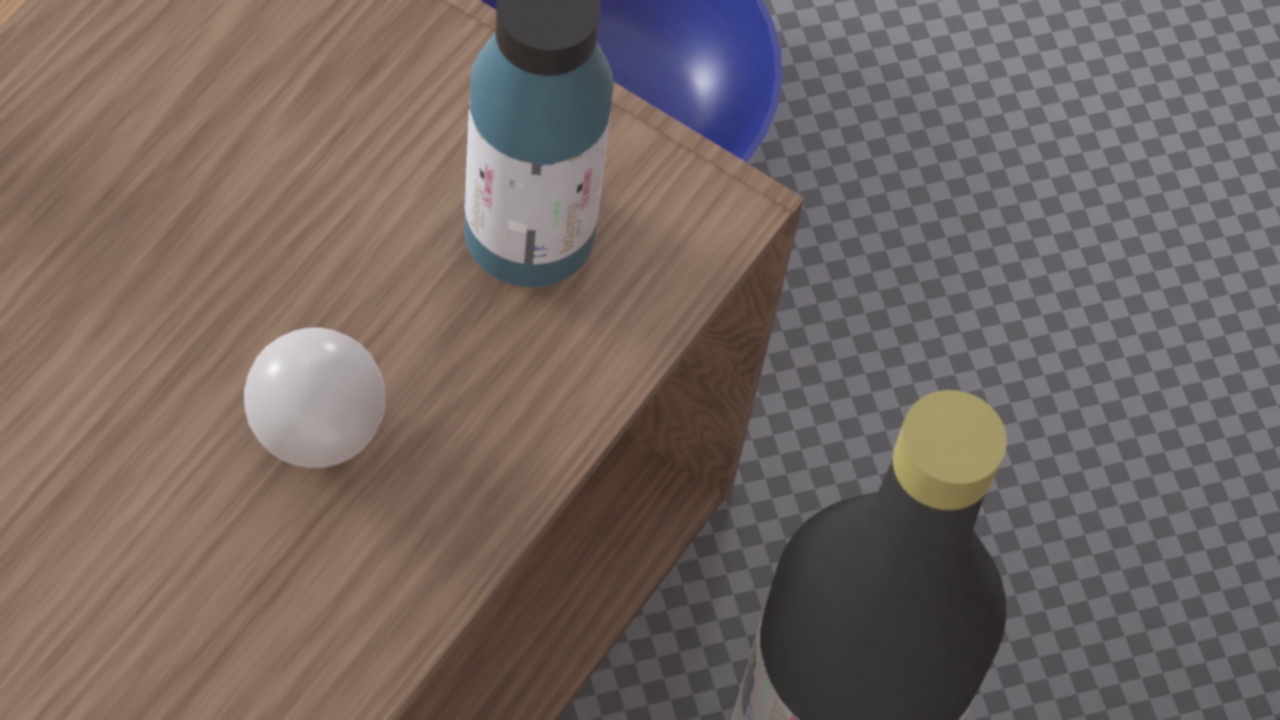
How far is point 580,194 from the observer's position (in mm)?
837

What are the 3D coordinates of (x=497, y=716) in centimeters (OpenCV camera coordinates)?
(-5.4, 13.6, 103.2)

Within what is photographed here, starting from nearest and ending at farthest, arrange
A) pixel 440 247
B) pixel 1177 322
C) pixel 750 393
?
pixel 440 247 < pixel 750 393 < pixel 1177 322

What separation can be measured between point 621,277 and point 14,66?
0.216 meters

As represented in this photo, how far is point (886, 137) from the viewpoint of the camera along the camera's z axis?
118.4 centimetres

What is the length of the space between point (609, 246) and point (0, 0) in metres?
0.299

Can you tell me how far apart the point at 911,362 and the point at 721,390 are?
137mm

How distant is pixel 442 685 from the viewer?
3.400 ft

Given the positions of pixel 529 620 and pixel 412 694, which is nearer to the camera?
pixel 412 694

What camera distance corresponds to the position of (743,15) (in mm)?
1159

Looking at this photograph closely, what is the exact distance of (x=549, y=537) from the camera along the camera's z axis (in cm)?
107.0

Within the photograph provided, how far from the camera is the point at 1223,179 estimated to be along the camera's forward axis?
46.74 inches

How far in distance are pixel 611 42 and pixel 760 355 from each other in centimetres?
25.2

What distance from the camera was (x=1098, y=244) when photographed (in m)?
1.166

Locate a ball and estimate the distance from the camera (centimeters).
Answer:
(314, 397), 80.6 centimeters

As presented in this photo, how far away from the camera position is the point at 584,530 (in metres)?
1.073

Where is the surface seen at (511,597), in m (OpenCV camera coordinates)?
(-0.050, 0.093, 1.056)

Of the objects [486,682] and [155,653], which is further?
[486,682]
